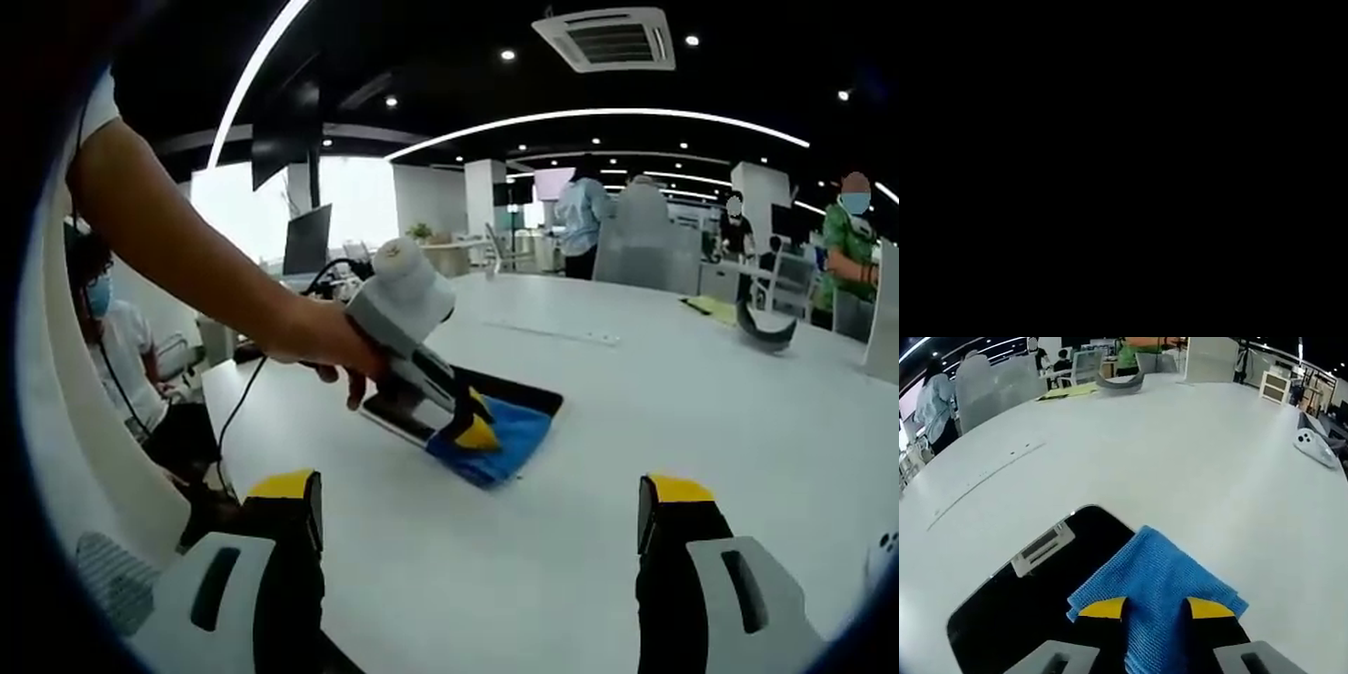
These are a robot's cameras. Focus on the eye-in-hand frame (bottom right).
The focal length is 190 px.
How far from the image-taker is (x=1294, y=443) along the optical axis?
1.058 ft

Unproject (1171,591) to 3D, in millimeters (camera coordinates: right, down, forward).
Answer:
(31, 58, 117)

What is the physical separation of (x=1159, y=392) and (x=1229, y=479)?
1.695ft

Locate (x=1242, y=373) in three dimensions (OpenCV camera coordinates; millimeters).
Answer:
(1061, -1287, 1240)

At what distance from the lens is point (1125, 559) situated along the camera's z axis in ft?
0.429

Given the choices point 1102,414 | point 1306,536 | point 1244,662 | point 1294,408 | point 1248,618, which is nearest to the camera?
point 1244,662

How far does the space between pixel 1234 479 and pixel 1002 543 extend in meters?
0.300

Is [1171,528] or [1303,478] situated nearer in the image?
[1171,528]

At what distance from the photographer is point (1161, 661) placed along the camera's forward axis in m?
0.088

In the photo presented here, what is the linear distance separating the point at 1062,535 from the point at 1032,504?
0.075 m

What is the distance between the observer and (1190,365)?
728 millimetres

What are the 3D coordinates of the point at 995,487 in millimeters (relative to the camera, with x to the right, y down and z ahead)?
(-205, -31, 256)

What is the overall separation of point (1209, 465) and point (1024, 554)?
256 mm

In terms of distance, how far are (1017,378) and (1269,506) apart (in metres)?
1.082

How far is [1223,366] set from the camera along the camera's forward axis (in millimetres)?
887

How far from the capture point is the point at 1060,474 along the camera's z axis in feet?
0.838

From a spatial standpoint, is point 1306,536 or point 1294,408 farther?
point 1294,408

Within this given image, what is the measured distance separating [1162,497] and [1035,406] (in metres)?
0.667

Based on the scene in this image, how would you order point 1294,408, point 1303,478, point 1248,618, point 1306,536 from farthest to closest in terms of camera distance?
point 1294,408 > point 1303,478 > point 1306,536 > point 1248,618

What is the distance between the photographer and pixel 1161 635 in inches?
3.90

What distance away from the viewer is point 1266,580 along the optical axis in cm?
12.7

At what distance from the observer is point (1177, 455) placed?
0.890 ft

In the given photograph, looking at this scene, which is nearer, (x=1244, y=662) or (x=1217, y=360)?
(x=1244, y=662)
